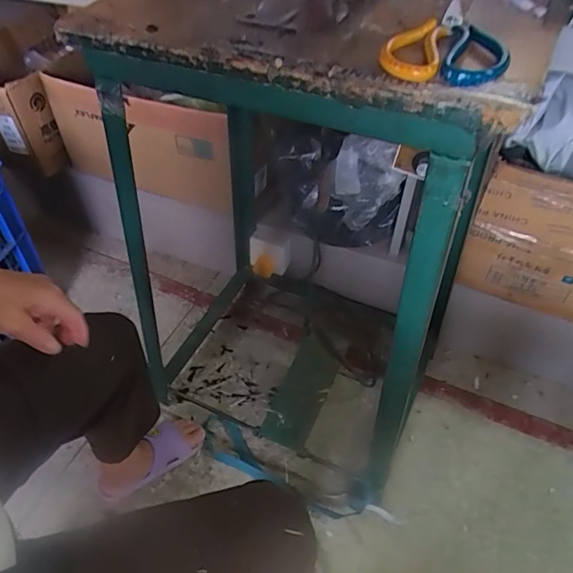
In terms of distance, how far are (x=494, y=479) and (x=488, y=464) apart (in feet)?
0.10

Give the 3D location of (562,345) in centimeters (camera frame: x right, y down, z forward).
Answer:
(54.8, 12.0, 101.7)

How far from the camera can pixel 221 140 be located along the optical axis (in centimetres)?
103.2

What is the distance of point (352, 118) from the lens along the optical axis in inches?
17.41

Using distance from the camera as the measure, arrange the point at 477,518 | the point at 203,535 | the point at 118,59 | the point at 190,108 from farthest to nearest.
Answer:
the point at 190,108
the point at 477,518
the point at 118,59
the point at 203,535

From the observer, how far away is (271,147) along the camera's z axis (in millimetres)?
1153

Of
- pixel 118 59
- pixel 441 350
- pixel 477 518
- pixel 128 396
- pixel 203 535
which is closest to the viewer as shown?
pixel 203 535

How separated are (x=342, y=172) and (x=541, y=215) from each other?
0.37 metres

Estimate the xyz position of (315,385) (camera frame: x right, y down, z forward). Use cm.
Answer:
(5.9, 20.7, 100.9)

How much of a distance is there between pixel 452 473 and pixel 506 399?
0.802 ft

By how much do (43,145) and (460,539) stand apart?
1.32 meters

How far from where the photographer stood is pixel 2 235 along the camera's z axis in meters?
1.00

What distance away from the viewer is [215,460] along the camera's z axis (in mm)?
980

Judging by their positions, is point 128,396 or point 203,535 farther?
point 128,396

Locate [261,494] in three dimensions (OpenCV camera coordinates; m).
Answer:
(-0.026, 0.210, 0.481)

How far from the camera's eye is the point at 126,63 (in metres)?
0.51

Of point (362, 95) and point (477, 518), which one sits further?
point (477, 518)

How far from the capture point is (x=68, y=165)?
4.383ft

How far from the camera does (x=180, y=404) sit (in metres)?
1.05

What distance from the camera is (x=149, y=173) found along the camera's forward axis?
1195 mm

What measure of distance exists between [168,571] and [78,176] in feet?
3.99

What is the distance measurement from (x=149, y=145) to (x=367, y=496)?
89.6 centimetres

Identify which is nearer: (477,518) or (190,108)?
(477,518)
